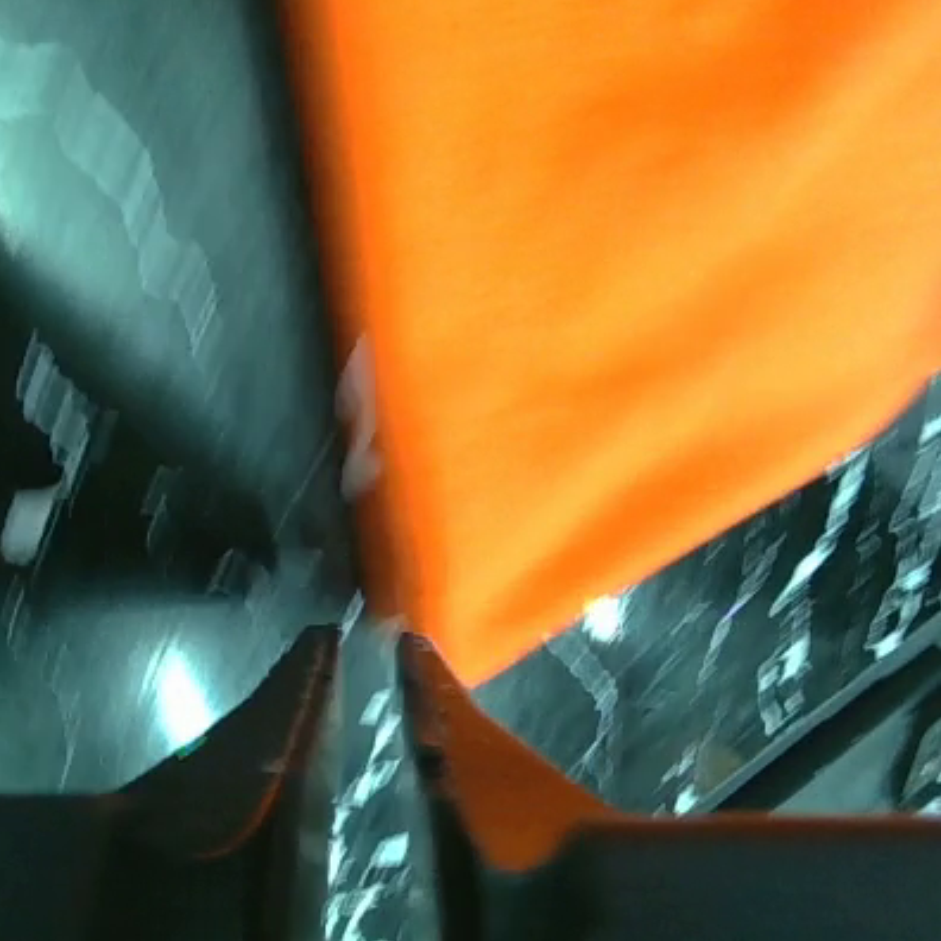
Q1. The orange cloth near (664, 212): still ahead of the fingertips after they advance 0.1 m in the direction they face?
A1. No

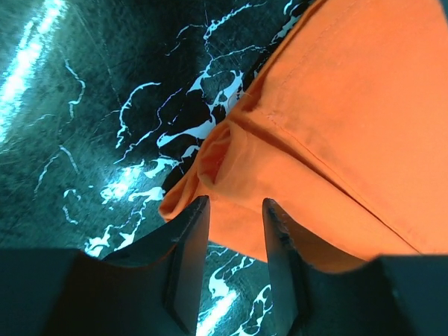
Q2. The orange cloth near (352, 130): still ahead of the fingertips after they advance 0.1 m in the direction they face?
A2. No

